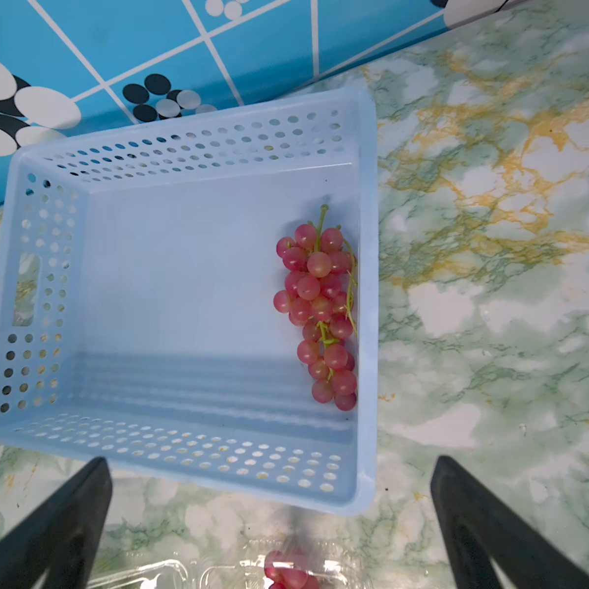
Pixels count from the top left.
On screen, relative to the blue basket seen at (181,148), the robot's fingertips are lower.
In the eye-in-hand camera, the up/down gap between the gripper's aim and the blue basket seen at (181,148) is 6.1 centimetres up.
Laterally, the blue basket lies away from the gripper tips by 7.5 centimetres left.
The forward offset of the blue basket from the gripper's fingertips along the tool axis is 25.4 centimetres.
